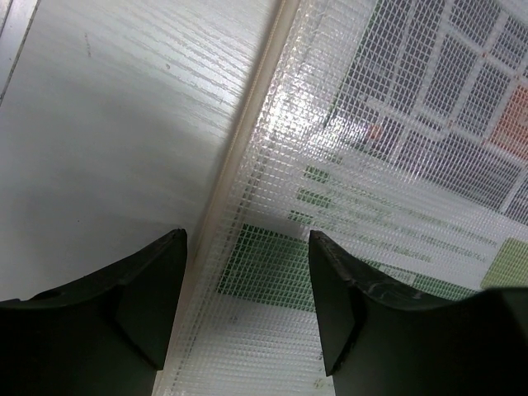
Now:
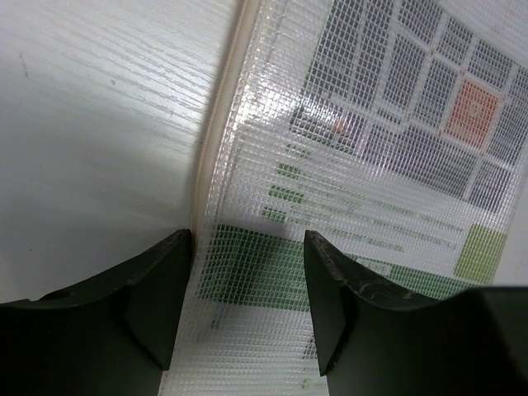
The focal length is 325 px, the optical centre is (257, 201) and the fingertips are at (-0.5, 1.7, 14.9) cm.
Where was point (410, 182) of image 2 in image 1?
[444, 192]
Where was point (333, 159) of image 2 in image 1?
[365, 165]
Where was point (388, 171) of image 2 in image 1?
[421, 179]
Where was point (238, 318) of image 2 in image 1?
[255, 316]
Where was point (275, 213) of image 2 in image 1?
[302, 217]
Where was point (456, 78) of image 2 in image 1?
[509, 83]
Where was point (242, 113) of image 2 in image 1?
[274, 113]
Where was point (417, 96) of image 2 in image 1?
[462, 101]
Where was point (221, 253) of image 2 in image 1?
[242, 252]
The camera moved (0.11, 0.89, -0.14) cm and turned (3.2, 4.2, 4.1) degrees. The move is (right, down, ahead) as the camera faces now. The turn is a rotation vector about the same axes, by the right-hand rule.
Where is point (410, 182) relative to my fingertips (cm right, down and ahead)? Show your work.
Same point in image 1: (444, 192)
Lens distortion: small
Without the rotation = (444, 192) rotated by (-3.2, -4.2, -4.1) degrees = (413, 198)
Disparity in y = 198 − 182 = 16 px
Pixels from centre = 198 − 201 = -3 px
Depth = (focal length × move down − pixels from centre × move ahead) ÷ disparity = (325 × 0.89 − (-3) × (-0.14)) ÷ 16 = (289.25 − 0.42) ÷ 16 = 288.83 ÷ 16 = 18.1 cm
Right of the camera = (x − centre x) × depth ÷ focal length = (410 − 257) × 18.1 ÷ 325 = 8.5 cm
Down from the camera = (y − centre y) × depth ÷ focal length = (182 − 201) × 18.1 ÷ 325 = -1.1 cm
From the fingertips = (right, down, depth) − fingertips = (8.5, -1.1, 18.1) − (-0.5, 1.7, 14.9) = (9.0, -2.8, 3.2) cm
Would closing now pinch that exact spot? no
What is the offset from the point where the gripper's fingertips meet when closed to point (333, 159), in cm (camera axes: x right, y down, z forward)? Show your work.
Same point in image 1: (365, 165)
Lens distortion: small
Without the rotation = (365, 165) rotated by (-3.2, -4.2, -4.1) degrees = (337, 177)
Disparity in y = 177 − 159 = 18 px
Pixels from centre = 177 − 201 = -24 px
Depth = (focal length × move down − pixels from centre × move ahead) ÷ disparity = (325 × 0.89 − (-24) × (-0.14)) ÷ 18 = (289.25 − 3.36) ÷ 18 = 285.89 ÷ 18 = 15.9 cm
Right of the camera = (x − centre x) × depth ÷ focal length = (333 − 257) × 15.9 ÷ 325 = 3.7 cm
Down from the camera = (y − centre y) × depth ÷ focal length = (159 − 201) × 15.9 ÷ 325 = -2.1 cm
From the fingertips = (right, down, depth) − fingertips = (3.7, -2.1, 15.9) − (-0.5, 1.7, 14.9) = (4.2, -3.8, 1.0) cm
Would closing now pinch that exact spot? no
